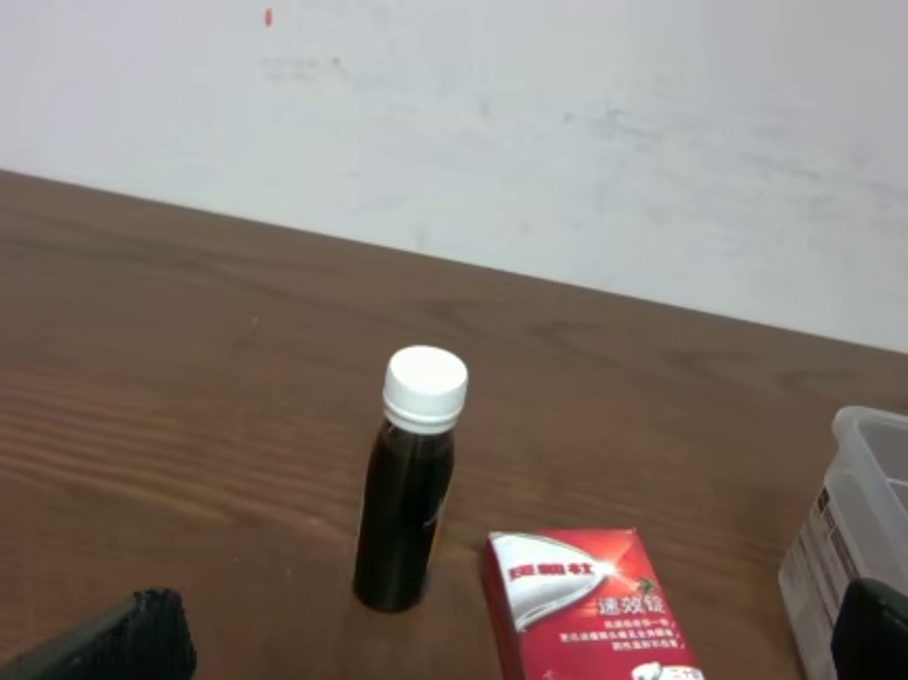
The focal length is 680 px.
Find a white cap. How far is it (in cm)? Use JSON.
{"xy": [429, 373], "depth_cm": 23.9}
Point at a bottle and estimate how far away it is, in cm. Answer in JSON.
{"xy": [411, 469], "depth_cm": 25.0}
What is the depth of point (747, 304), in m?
0.604
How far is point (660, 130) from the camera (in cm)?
53.0
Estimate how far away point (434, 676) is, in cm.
27.3
